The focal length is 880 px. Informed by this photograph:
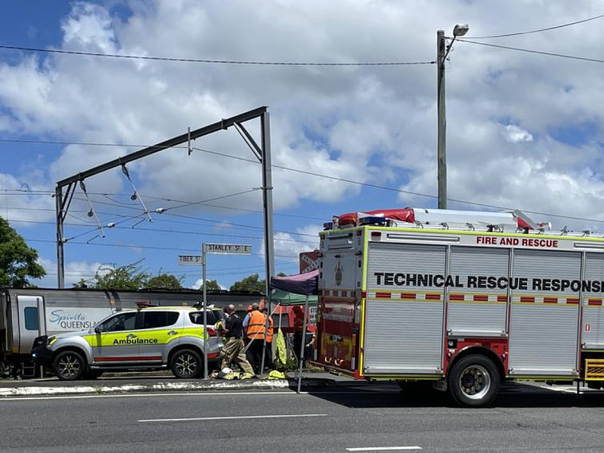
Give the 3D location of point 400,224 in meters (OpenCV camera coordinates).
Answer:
(1.51, -0.03, 13.40)

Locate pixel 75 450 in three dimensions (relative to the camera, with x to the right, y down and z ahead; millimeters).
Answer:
(-2367, 2343, 9234)

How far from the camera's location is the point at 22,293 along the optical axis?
1010 inches

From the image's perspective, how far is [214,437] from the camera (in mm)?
10123

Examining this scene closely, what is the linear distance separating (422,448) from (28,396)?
7.78 metres

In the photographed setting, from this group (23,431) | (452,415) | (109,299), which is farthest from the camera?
(109,299)

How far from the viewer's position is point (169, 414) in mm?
12123

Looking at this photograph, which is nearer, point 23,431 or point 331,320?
point 23,431

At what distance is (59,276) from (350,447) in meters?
23.5

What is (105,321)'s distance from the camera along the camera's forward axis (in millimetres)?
19760

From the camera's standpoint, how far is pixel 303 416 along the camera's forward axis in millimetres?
12064

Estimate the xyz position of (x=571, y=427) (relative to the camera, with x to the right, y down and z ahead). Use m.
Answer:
(3.61, 2.68, 11.67)

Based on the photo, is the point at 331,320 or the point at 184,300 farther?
the point at 184,300

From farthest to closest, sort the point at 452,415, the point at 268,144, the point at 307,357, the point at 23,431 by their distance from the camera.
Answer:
the point at 268,144, the point at 307,357, the point at 452,415, the point at 23,431

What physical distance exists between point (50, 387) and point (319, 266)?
16.9ft

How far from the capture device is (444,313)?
523 inches

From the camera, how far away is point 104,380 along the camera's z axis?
18.9 metres

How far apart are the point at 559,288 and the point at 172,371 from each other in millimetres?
9523

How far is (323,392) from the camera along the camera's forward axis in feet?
50.3

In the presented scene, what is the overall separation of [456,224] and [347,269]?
1840mm

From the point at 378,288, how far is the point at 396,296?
1.03 feet

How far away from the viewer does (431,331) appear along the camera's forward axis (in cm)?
1321

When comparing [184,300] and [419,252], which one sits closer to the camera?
[419,252]
